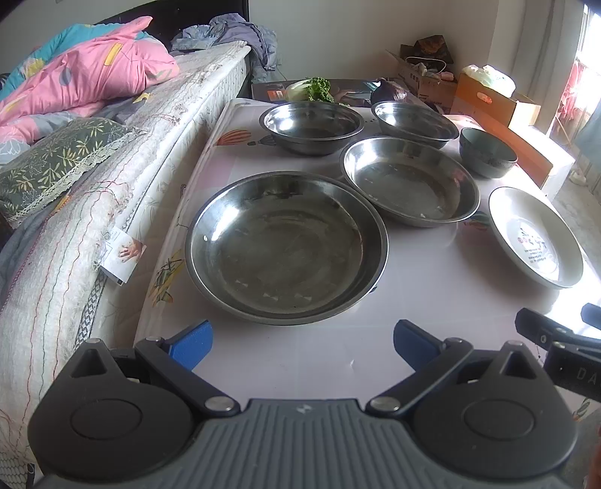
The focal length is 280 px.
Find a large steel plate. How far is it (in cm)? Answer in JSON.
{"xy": [286, 248], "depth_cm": 29.8}
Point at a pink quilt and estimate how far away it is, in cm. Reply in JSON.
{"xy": [94, 75], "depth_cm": 46.2}
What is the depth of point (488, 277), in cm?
27.6
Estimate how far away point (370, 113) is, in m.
0.536
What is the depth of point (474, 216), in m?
0.341
